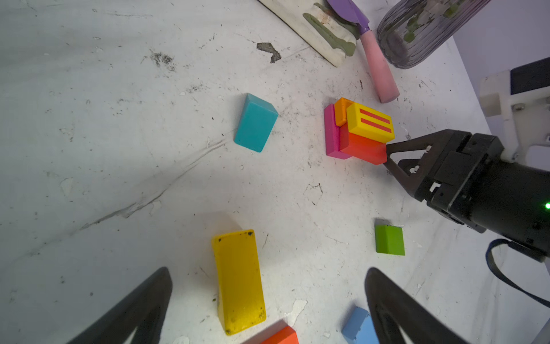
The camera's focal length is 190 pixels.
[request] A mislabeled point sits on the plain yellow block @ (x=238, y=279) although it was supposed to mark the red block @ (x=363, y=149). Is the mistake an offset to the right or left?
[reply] left
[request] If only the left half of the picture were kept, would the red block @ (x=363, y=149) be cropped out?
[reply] yes
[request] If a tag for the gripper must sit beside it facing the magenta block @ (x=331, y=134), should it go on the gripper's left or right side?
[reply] right
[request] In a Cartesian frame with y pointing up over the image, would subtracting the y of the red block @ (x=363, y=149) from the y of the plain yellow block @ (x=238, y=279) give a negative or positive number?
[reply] negative
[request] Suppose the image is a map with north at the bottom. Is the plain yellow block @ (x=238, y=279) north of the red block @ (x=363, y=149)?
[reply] yes
